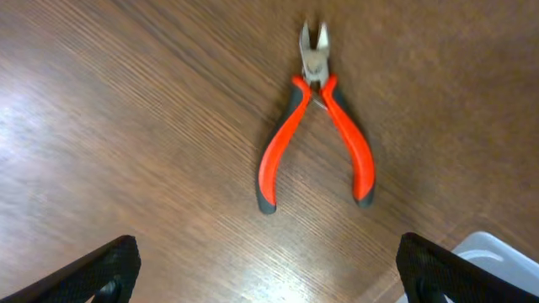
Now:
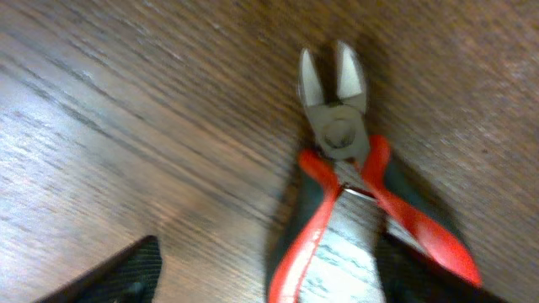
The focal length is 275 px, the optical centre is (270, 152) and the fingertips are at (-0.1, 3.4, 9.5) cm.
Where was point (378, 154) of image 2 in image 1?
[331, 81]
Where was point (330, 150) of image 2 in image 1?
[309, 74]
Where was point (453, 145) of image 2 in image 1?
[374, 81]
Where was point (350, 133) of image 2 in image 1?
[320, 66]
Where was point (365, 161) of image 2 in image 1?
[326, 80]
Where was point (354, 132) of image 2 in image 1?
[321, 66]
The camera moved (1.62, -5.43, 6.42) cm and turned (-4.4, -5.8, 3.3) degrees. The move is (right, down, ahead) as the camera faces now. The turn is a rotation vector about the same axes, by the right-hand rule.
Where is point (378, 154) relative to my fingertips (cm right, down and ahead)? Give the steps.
Match in image 1: (331, 81)
Lens distortion: small
Corrected for the turn = (331, 81) rotated by (4.4, 5.8, -3.3) degrees = (358, 51)
Parallax in y = 51 - 154 = -103 px
Pixels from centre = 51 - 152 = -101 px
Depth = (focal length · move down - pixels from centre · move ahead) / parallax = (275 · (-5.43) - (-101) · 6.42) / (-103) = (-1493.25 - (-648.42)) / (-103) = -844.83 / (-103) = 8.2 cm
Right of the camera = (x - centre x) · depth / focal length = (378 - 270) · 8.2 / 275 = 3.2 cm
Down from the camera = (y - centre y) · depth / focal length = (154 - 152) · 8.2 / 275 = 0.1 cm
Offset = (right, down, depth) - fingertips = (3.2, 0.1, 8.2) - (-0.1, 3.4, 9.5) = (3.3, -3.3, -1.3) cm
Between the fingers? no
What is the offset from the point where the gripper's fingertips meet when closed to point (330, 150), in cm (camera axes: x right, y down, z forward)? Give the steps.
Match in image 1: (309, 74)
Lens distortion: small
Corrected for the turn = (309, 74) rotated by (4.4, 5.8, -3.3) degrees = (334, 46)
Parallax in y = 46 - 150 = -104 px
Pixels from centre = 46 - 152 = -106 px
Depth = (focal length · move down - pixels from centre · move ahead) / parallax = (275 · (-5.43) - (-106) · 6.42) / (-104) = (-1493.25 - (-680.52)) / (-104) = -812.73 / (-104) = 7.8 cm
Right of the camera = (x - centre x) · depth / focal length = (330 - 270) · 7.8 / 275 = 1.7 cm
Down from the camera = (y - centre y) · depth / focal length = (150 - 152) · 7.8 / 275 = -0.1 cm
Offset = (right, down, depth) - fingertips = (1.7, -0.1, 7.8) - (-0.1, 3.4, 9.5) = (1.8, -3.5, -1.7) cm
Between the fingers? no
